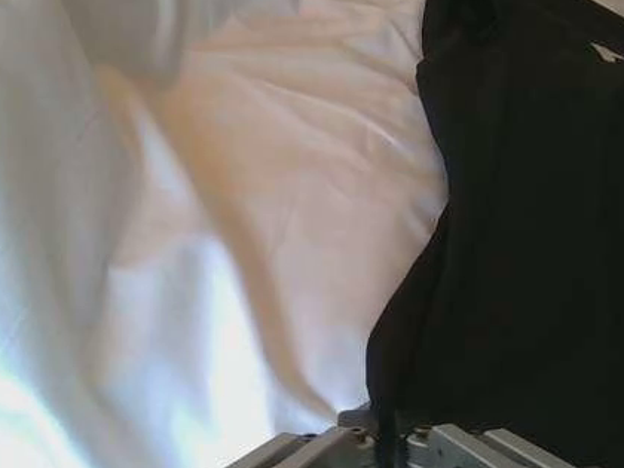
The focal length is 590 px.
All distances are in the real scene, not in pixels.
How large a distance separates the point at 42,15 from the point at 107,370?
5.14 inches

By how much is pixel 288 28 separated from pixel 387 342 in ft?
0.79

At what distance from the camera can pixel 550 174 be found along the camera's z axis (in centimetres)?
35.2

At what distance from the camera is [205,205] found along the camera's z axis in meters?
0.25

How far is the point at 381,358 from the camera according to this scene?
8.87 inches

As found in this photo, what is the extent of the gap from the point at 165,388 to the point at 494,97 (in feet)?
0.93

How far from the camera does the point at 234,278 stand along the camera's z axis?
9.16 inches

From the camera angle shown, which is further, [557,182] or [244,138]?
[557,182]

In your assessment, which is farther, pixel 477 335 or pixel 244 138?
pixel 244 138

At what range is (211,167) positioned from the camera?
277mm

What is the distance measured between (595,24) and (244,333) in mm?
571

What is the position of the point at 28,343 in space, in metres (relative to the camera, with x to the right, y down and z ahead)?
(-0.084, 0.033, 0.177)

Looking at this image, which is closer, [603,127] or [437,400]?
[437,400]

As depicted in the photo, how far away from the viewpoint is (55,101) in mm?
217

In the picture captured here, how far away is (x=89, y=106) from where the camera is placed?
0.23m

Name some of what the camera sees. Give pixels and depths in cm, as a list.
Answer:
- black T-shirt (584,263): 30.7 cm

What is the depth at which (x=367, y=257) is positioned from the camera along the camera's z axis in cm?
25.8

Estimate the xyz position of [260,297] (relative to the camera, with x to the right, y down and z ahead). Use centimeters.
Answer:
(-2.0, 2.6, 23.5)
